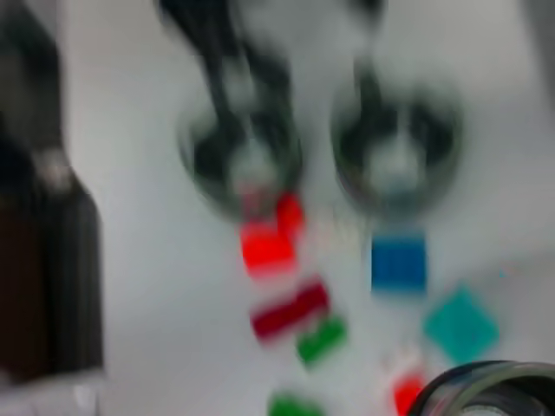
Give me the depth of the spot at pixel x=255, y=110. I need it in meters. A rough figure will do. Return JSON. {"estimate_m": 0.35}
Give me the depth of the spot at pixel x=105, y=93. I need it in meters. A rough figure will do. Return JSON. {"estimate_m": 0.40}
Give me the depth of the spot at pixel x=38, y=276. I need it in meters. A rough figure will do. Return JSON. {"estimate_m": 1.22}
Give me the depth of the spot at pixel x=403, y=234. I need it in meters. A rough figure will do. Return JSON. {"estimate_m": 0.32}
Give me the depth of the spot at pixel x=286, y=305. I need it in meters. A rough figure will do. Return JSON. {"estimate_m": 0.31}
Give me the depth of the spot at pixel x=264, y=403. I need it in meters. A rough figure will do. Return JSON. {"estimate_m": 0.30}
